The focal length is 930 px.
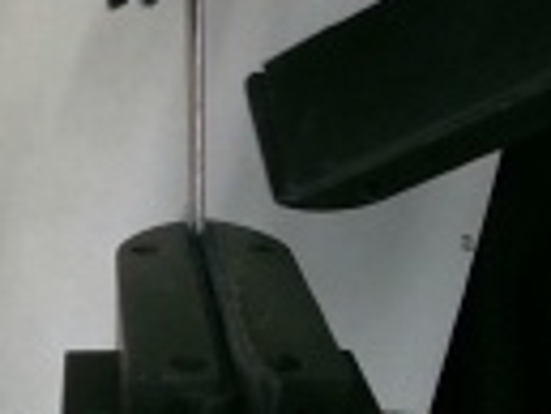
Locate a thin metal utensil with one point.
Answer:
[194, 108]

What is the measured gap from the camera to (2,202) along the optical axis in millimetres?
156

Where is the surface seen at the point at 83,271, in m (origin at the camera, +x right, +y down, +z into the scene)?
(-0.034, 0.011, 0.159)

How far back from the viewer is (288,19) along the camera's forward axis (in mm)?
173

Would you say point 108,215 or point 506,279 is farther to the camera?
point 506,279

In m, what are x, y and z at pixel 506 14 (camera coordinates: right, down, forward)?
(0.026, -0.023, 0.116)

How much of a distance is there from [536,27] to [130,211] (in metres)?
0.076

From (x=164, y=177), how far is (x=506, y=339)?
0.236 feet

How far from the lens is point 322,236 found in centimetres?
17.2

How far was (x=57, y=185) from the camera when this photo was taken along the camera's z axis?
0.159m

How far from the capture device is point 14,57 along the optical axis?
0.159m

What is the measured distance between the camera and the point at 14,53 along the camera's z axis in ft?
0.521

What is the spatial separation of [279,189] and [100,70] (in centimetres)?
5.9

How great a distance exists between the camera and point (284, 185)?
119 millimetres

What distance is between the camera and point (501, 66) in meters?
0.114

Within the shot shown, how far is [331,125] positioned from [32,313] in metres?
0.067
